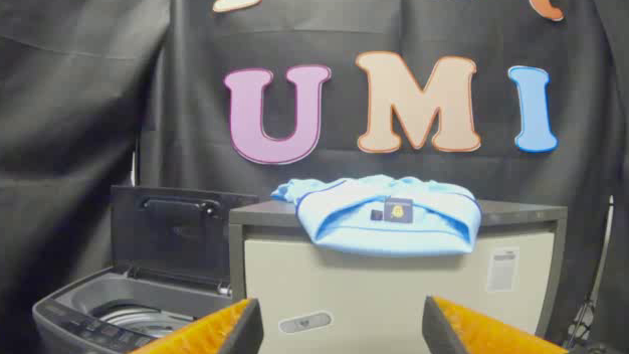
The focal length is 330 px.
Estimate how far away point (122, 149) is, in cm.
73.4
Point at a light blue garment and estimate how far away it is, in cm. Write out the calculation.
Pixel: (336, 203)
Endpoints: (297, 215), (480, 215)
Size in pixels = 480 - 297 = 183 px
Actual size: about 16.6 cm
Distance from the camera = focal length * actual size / size in pixels = 330 * 16.6 / 183 = 29.9 cm
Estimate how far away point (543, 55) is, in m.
0.888
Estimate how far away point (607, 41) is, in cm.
89.1
